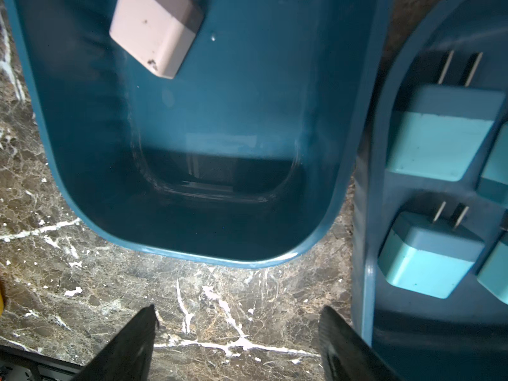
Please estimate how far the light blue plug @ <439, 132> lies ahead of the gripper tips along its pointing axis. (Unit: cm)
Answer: 5.5 centimetres
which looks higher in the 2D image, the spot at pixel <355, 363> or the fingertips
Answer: the fingertips
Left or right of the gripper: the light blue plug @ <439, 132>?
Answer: right
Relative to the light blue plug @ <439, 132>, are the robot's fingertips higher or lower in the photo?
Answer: lower
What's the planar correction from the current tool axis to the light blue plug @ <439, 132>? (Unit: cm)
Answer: right 11.0 centimetres, then up 6.4 centimetres
